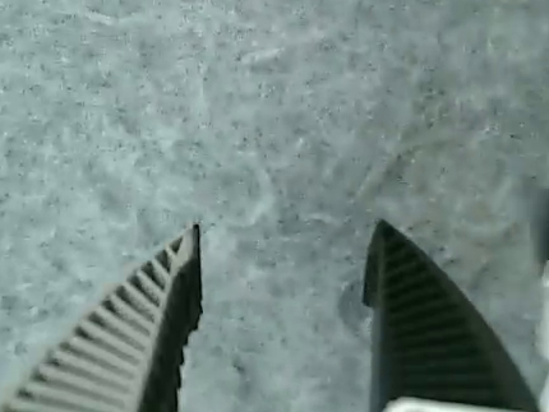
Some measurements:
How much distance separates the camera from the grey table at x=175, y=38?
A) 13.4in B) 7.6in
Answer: B) 7.6in
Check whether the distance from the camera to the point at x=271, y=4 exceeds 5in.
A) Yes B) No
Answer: A) Yes
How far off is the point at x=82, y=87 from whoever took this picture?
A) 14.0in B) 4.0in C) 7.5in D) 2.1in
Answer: C) 7.5in
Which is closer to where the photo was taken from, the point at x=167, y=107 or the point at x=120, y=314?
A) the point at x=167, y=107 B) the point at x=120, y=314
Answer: B) the point at x=120, y=314
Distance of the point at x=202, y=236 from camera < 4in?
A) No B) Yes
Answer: A) No
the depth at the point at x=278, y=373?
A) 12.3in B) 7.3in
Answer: B) 7.3in
